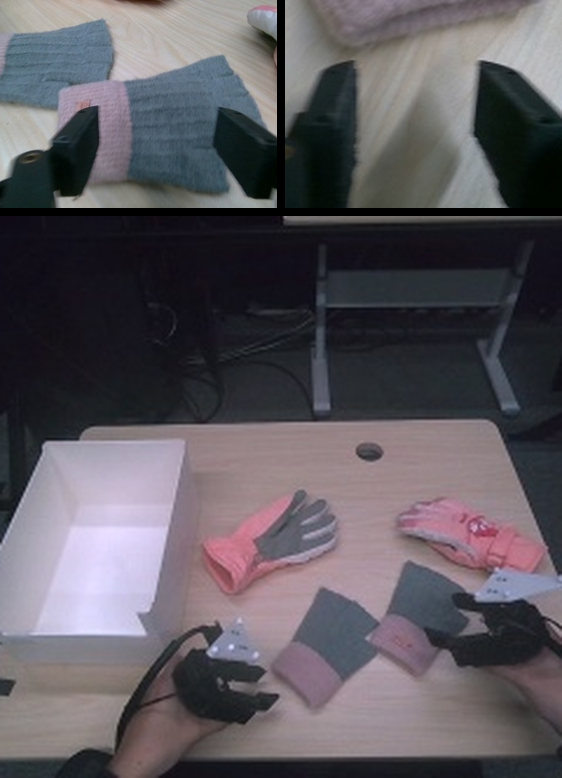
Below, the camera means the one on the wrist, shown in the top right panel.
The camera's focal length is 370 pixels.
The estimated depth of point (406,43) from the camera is 13 cm.
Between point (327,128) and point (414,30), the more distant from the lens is point (414,30).
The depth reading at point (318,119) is 7 cm.
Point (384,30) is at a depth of 12 cm.
